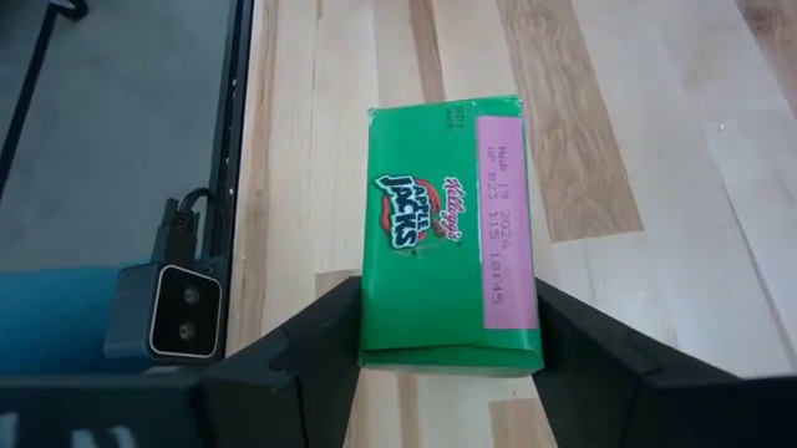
Question: Give me the longest visible dimension of the green box at x=450, y=294. (Unit: inches) Answer in JSON.
Answer: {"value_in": 2.8}

Question: How wide is the green box at x=450, y=294 where the fingers would close on it? (Unit: inches) Answer in JSON.
Answer: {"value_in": 1.6}

